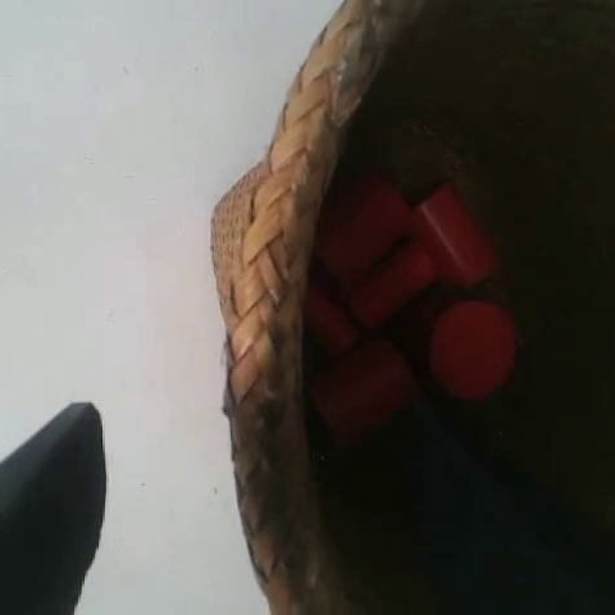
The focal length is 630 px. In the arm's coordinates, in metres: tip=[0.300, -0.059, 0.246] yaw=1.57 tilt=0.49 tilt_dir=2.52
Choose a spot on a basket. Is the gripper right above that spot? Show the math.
Basket: pixel (523, 101)
Spot straight below the gripper: (255, 447)
Error right in the image ~ 0.174 m
Error up in the image ~ 0.121 m
Image right, in the arm's axes = (cos(yaw), sin(yaw)) = (cos(1.57), sin(1.57)) = (0.001, 1.000)
Image up, in the arm's axes = (-sin(yaw), cos(yaw)) = (-1.000, 0.001)
Move = error right * image right + error up * image up = 0.174 * (0.001, 1.000) + 0.121 * (-1.000, 0.001) = (-0.121, 0.174) m
New position = tip + move = (0.300, -0.059) + (-0.121, 0.174) = (0.179, 0.115) m
Length of the move = sqrt((-0.121)**2 + 0.174**2) = 0.212 m
Lined up (within 0.02 m)? 0.212 >= 0.02, so no
